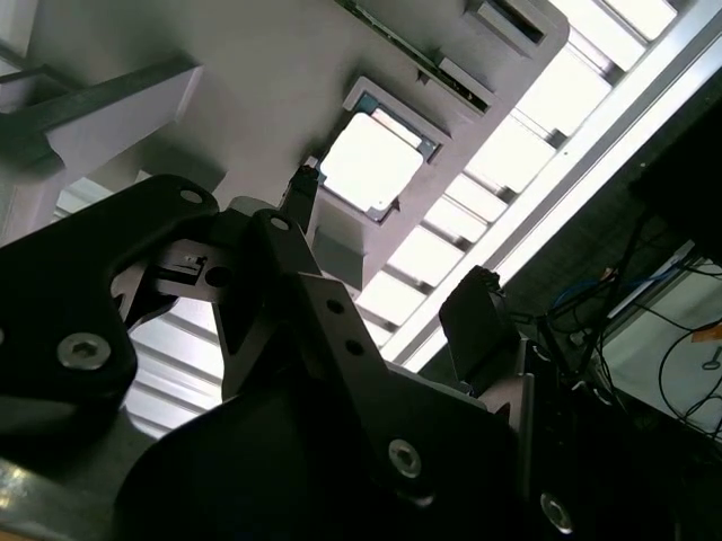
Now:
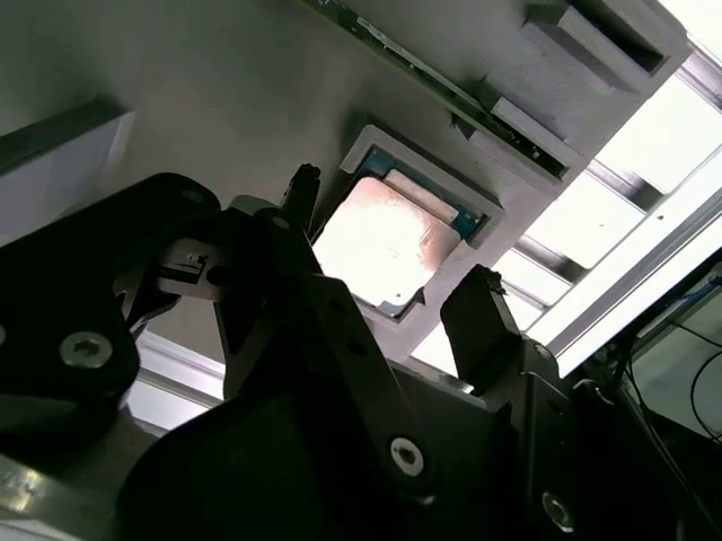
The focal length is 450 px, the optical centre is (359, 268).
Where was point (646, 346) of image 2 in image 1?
[618, 329]
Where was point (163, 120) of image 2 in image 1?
[221, 72]
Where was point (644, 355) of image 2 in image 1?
[615, 338]
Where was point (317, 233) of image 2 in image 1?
[324, 154]
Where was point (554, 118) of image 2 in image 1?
[486, 78]
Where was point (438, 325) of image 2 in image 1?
[410, 236]
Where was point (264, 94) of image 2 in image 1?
[292, 55]
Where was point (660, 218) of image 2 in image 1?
[566, 154]
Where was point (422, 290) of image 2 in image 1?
[397, 198]
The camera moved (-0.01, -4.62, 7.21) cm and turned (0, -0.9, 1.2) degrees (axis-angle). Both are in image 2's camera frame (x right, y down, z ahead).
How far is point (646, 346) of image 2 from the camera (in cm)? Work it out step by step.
Match in image 1: (618, 329)
Lens distortion: small
Corrected for the turn = (618, 329) rotated by (0, 0.9, -1.2) degrees = (629, 324)
Parallax in y = 324 - 346 = -22 px
Pixels from centre = 324 - 268 = 56 px
Depth = (focal length · move down - pixels from centre · move ahead) / parallax = (450 · (-4.62) - 56 · 7.21) / (-22) = (-2079 - 403.76) / (-22) = -2482.76 / (-22) = 112.9 cm
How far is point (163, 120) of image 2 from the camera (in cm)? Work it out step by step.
Match in image 1: (221, 72)
Lens distortion: small
Corrected for the turn = (221, 72) rotated by (0, 0.9, -1.2) degrees = (225, 76)
Parallax in x = 225 - 163 = 62 px
Pixels from centre = 225 - 359 = -134 px
Depth = (focal length · move right - pixels from centre · move ahead) / parallax = (450 · (-0.01) - (-134) · 7.21) / 62 = (-4.5 - (-966.14)) / 62 = 961.64 / 62 = 15.5 cm
